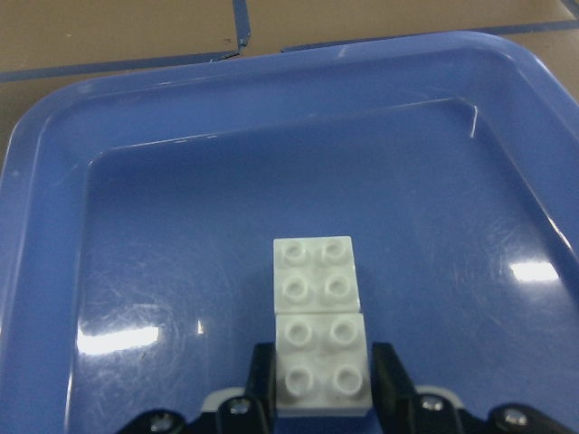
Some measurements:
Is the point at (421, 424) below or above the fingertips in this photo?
below
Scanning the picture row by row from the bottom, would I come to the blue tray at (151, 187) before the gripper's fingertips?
no
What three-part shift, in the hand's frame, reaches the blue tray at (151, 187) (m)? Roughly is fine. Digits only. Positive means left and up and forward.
(0.08, 0.07, 0.06)
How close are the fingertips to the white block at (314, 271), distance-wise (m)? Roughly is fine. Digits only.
0.04
